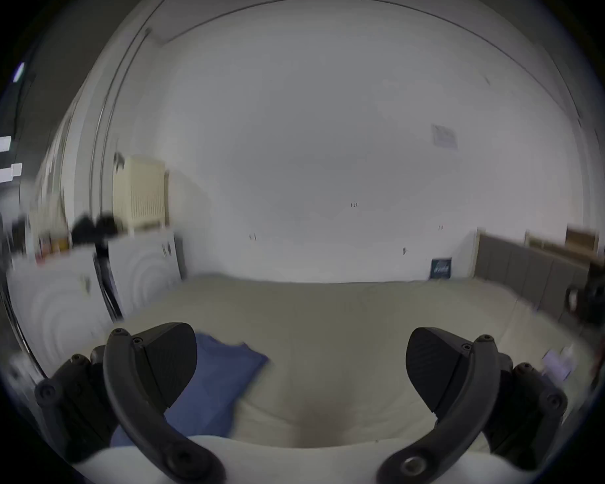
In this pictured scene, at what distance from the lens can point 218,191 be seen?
1.179 m

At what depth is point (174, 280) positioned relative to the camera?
44.45 inches

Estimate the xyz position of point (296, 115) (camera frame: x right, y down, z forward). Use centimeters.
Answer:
(-4.0, -80.6, 102.0)

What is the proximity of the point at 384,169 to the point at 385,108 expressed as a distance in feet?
1.412

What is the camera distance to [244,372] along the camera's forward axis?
1.403 ft

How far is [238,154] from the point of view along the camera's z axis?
3.653 ft

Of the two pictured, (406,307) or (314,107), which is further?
(314,107)

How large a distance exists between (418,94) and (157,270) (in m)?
2.121

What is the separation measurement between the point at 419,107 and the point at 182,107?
1.825m

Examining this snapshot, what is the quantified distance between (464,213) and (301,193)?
3.721 feet

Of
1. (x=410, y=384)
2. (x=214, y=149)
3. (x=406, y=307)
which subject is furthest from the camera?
(x=214, y=149)

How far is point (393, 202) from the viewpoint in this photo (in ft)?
3.420

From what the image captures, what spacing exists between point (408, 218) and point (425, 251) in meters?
0.254

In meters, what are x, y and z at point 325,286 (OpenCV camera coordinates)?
(0.134, 0.257, 1.051)

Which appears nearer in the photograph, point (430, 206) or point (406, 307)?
point (406, 307)

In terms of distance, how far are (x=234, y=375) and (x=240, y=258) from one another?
2.939 feet

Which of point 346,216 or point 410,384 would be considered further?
point 346,216

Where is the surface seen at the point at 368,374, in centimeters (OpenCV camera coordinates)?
(18.2, 36.9, 41.6)

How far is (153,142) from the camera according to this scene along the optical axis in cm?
117.0

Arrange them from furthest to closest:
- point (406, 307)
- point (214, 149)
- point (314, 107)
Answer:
point (214, 149), point (314, 107), point (406, 307)

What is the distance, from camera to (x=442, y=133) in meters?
0.892

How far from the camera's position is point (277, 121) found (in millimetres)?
1041

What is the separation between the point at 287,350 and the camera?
0.538 m
